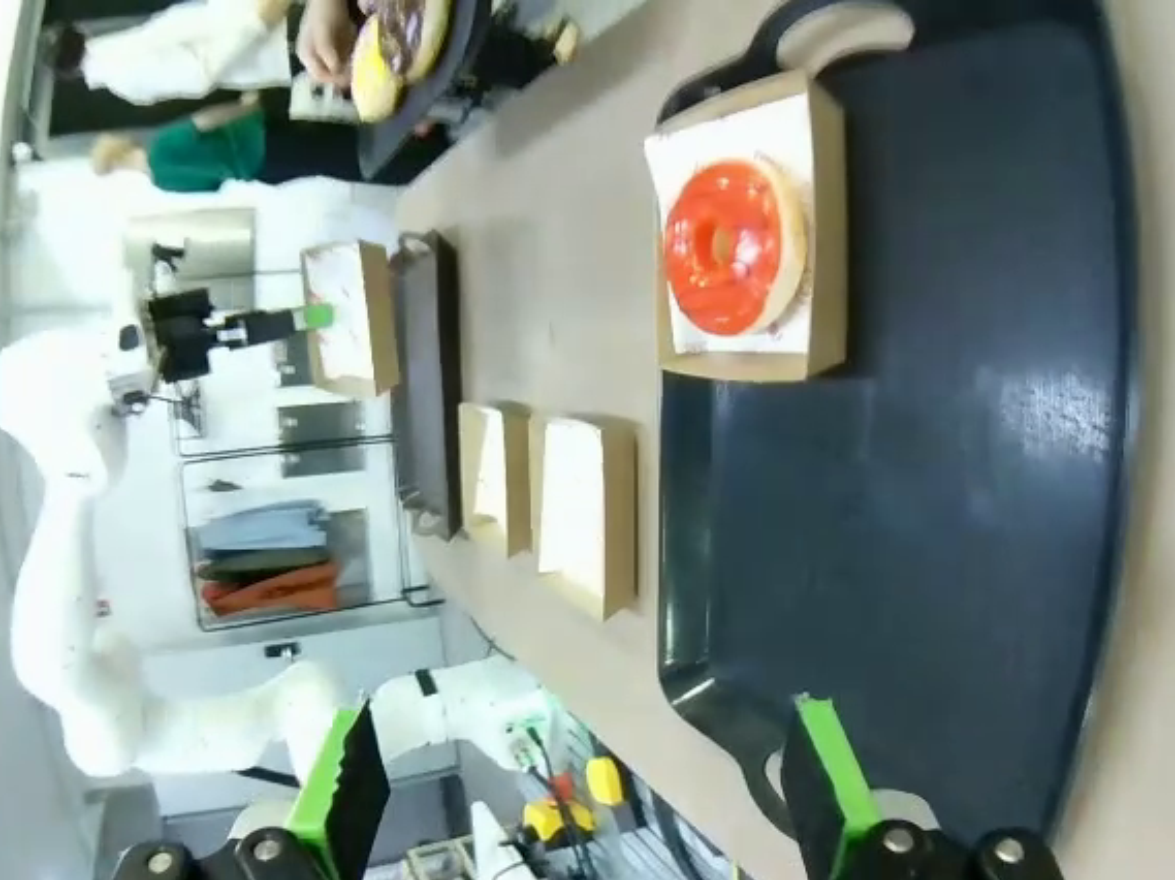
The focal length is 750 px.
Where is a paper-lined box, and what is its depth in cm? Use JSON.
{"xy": [585, 459], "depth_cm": 57.7}
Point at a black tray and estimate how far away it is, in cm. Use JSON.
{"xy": [891, 531], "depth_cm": 32.1}
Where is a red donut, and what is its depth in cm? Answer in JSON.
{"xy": [736, 236], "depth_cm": 34.5}
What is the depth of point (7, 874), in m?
2.503
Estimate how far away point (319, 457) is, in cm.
451.4
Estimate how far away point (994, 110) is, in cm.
23.4
